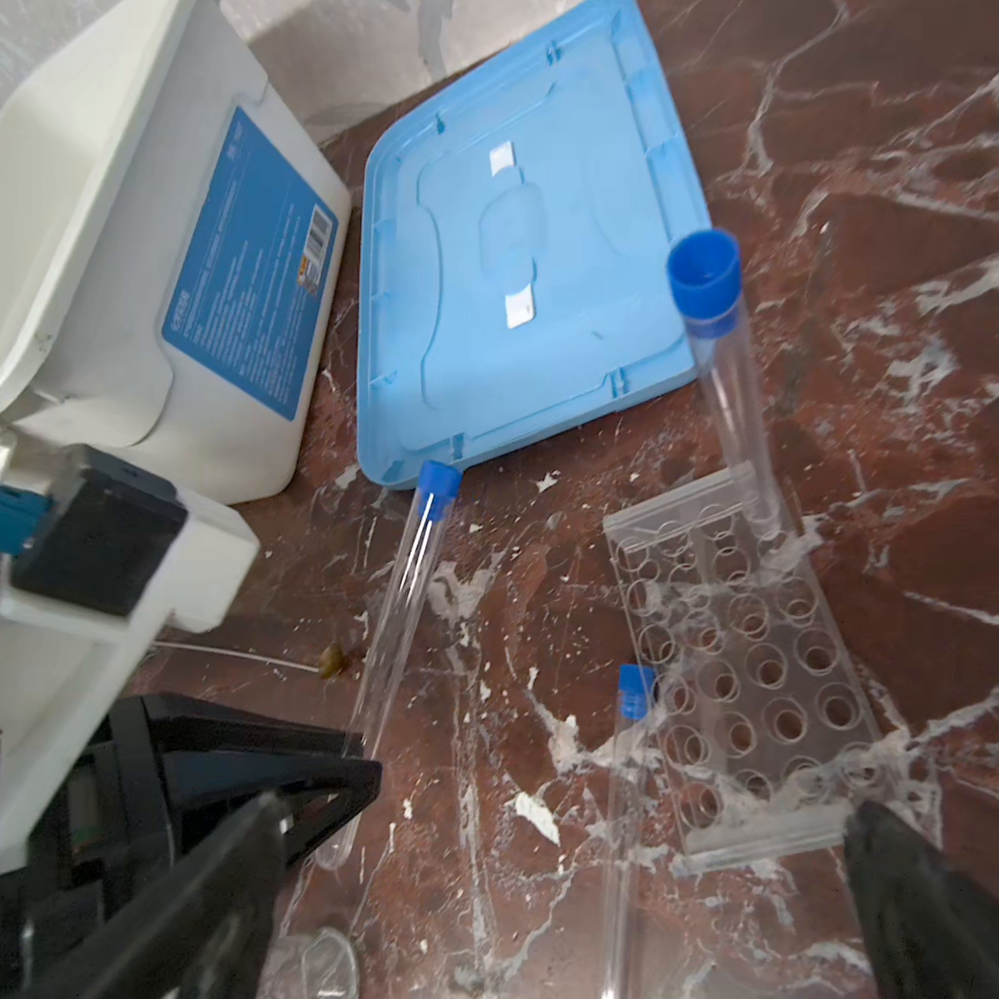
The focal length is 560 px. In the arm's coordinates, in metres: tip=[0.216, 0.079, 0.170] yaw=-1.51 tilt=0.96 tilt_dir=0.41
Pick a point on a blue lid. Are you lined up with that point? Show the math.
Blue lid: pixel (535, 196)
Where the gripper would land, going straight down: (724, 787)
Error right in the picture ≈ -0.086 m
Error up in the picture ≈ 0.352 m
Picture right, in the arm's axes = (cos(yaw), sin(yaw)) = (cos(-1.51), sin(-1.51)) = (0.061, -0.998)
Picture up, in the arm's axes = (-sin(yaw), cos(yaw)) = (0.998, 0.061)
Move = error right × picture right + error up × picture up = -0.086 × (0.061, -0.998) + 0.352 × (0.998, 0.061) = (0.346, 0.107) m
Goal = tip + move = (0.216, 0.079) + (0.346, 0.107) = (0.562, 0.186) m
Length of the move = √(0.346² + 0.107²) = 0.362 m
Lined up (within 0.02 m)? 0.362 ≥ 0.02, so no
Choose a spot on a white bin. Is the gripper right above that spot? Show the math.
White bin: pixel (130, 265)
Where the gripper would land, going straight down: (724, 787)
Error right in the picture ≈ -0.263 m
Error up in the picture ≈ 0.244 m
Picture right, in the arm's axes = (cos(yaw), sin(yaw)) = (cos(-1.51), sin(-1.51)) = (0.061, -0.998)
Picture up, in the arm's axes = (-sin(yaw), cos(yaw)) = (0.998, 0.061)
Move = error right × picture right + error up × picture up = -0.263 × (0.061, -0.998) + 0.244 × (0.998, 0.061) = (0.227, 0.277) m
Goal = tip + move = (0.216, 0.079) + (0.227, 0.277) = (0.443, 0.356) m
Length of the move = √(0.227² + 0.277²) = 0.358 m
Lined up (within 0.02 m)? 0.358 ≥ 0.02, so no
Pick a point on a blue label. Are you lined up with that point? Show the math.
Blue label: pixel (252, 282)
Where the gripper would land, going straight down: (724, 787)
Error right in the picture ≈ -0.268 m
Error up in the picture ≈ 0.293 m
Picture right, in the arm's axes = (cos(yaw), sin(yaw)) = (cos(-1.51), sin(-1.51)) = (0.061, -0.998)
Picture up, in the arm's axes = (-sin(yaw), cos(yaw)) = (0.998, 0.061)
Move = error right × picture right + error up × picture up = -0.268 × (0.061, -0.998) + 0.293 × (0.998, 0.061) = (0.276, 0.285) m
Goal = tip + move = (0.216, 0.079) + (0.276, 0.285) = (0.492, 0.364) m
Length of the move = √(0.276² + 0.285²) = 0.397 m
Lined up (within 0.02 m)? 0.397 ≥ 0.02, so no
